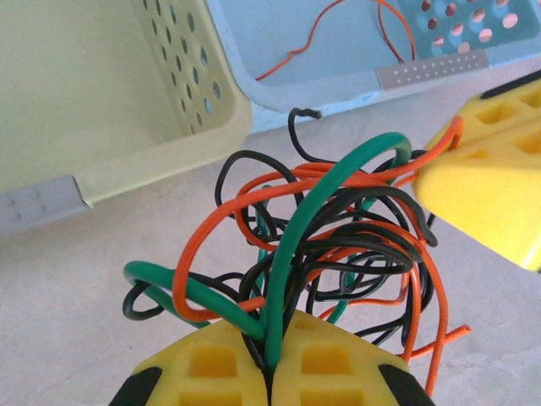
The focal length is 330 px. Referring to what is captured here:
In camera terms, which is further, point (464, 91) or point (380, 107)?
point (464, 91)

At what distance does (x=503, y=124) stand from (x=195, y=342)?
4.06 inches

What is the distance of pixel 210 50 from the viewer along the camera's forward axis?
0.415 feet

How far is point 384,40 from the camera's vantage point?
26.0 cm

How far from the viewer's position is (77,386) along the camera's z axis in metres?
0.162

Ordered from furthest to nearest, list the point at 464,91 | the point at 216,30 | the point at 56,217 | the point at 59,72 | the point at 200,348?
1. the point at 464,91
2. the point at 59,72
3. the point at 216,30
4. the point at 56,217
5. the point at 200,348

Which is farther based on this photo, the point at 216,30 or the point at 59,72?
the point at 59,72

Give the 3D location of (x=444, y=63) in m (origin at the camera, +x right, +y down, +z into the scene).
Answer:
(0.088, -0.069, 0.161)

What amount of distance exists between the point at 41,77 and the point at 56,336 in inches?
5.23

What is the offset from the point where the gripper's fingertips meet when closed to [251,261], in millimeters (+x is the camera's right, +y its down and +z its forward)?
(-9, 0, 109)

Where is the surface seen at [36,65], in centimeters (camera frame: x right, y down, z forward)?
(-12.0, -7.3, 17.3)

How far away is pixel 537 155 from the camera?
83 mm

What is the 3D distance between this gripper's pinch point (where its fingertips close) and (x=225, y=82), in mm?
89

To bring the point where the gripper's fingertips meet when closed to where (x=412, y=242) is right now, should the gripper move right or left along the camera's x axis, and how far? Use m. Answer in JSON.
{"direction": "right", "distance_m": 0.038}

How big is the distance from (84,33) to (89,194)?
0.132 metres

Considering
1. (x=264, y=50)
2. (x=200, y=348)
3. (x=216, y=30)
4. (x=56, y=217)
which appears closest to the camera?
(x=200, y=348)

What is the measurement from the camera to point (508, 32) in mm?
213

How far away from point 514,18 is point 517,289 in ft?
0.702

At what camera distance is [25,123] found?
0.550 ft

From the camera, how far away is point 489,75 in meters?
0.308

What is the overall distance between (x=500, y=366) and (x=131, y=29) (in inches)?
14.22

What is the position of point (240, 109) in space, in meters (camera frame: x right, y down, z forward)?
(-0.009, -0.035, 0.123)

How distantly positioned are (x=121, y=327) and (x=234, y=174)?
10.5 cm

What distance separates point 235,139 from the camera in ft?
0.394

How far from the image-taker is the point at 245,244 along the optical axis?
0.202 metres

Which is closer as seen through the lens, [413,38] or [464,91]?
[413,38]

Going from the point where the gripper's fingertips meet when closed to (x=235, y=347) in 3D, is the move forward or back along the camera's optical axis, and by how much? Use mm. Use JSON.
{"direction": "back", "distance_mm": 23}
